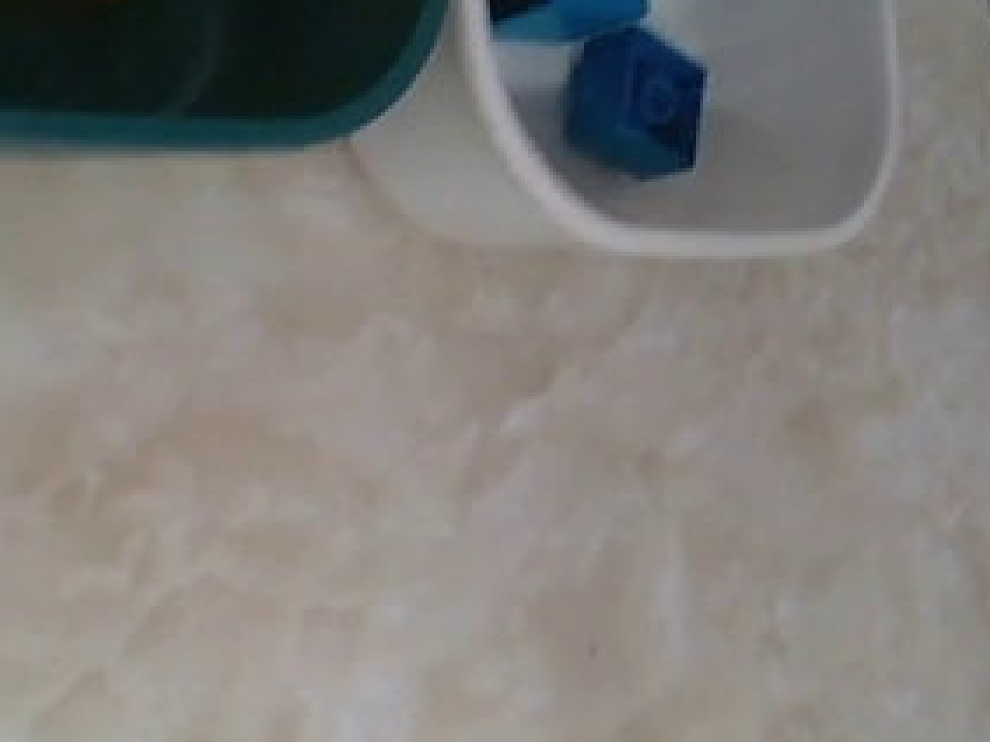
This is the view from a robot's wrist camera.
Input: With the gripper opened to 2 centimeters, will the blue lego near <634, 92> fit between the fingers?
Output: No
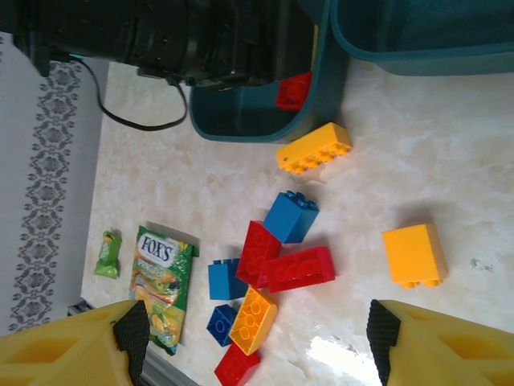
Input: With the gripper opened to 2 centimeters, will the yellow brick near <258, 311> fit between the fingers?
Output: No
